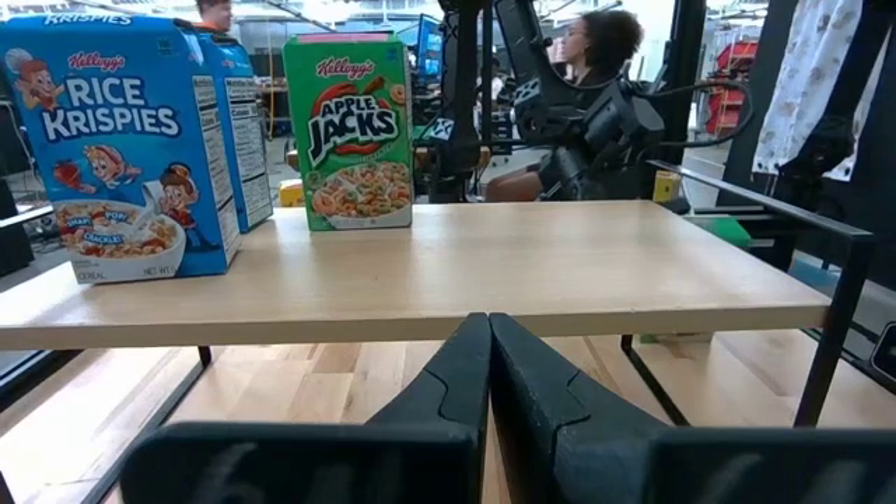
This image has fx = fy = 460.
alignment offset from the gripper axis to the green box @ (346, 67)	Left 0.074 m / up 0.069 m
the blue cereal box @ (107, 72) left-right offset relative to the gripper	Left 0.165 m
the blue cereal box @ (107, 72) vertical displacement from gripper boresight, wrist camera	Up 0.064 m
tool tip to the blue cereal box @ (107, 72) along axis	0.120 m
